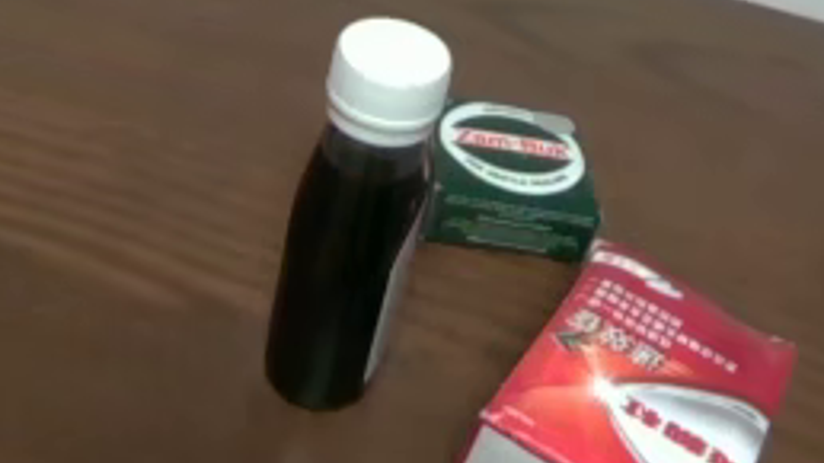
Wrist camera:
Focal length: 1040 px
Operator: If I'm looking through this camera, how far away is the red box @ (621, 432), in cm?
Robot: 27.3 cm
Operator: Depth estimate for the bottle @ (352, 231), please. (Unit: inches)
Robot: 10.5 in
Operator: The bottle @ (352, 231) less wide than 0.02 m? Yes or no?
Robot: no
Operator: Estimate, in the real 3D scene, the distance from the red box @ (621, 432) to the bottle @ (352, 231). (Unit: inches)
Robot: 3.5 in
